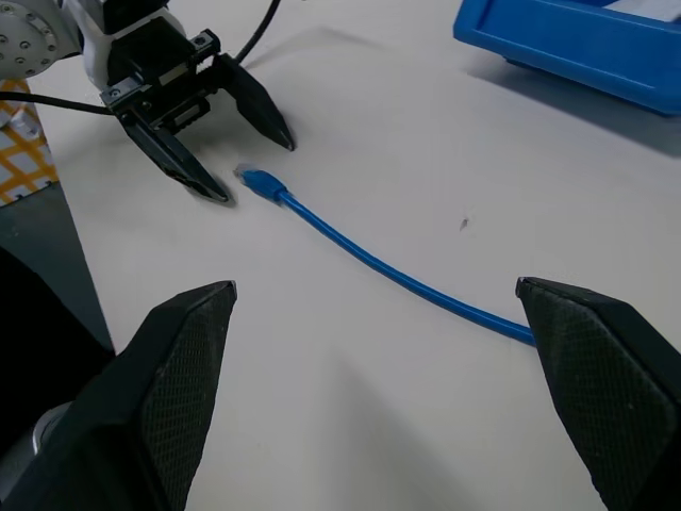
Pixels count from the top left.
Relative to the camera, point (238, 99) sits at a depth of 0.265 metres.
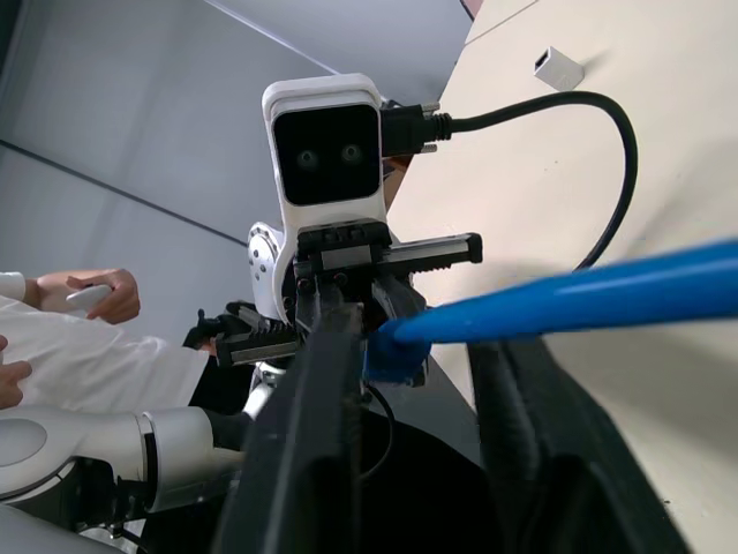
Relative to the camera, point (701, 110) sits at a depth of 0.235 metres.
